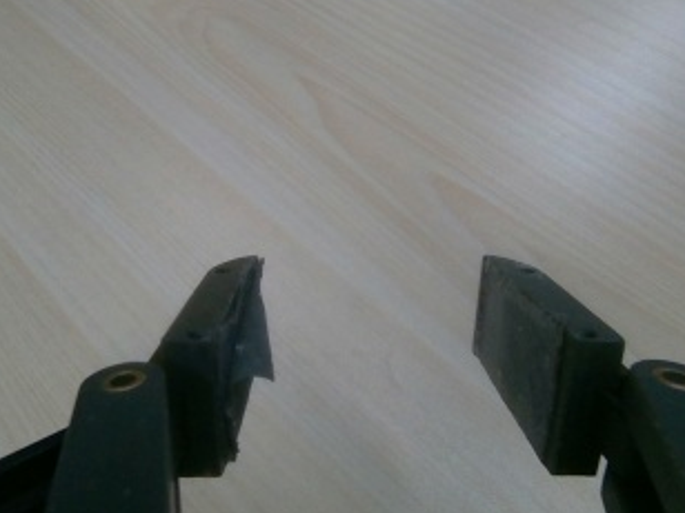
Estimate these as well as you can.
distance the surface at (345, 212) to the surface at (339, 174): 2.1 cm
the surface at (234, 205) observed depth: 20.2 cm
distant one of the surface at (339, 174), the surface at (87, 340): the surface at (339, 174)
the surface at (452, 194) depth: 21.3 cm
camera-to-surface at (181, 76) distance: 24.0 cm
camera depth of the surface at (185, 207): 20.0 cm
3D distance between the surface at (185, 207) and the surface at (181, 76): 8.2 cm
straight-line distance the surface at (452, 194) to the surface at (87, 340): 15.6 cm
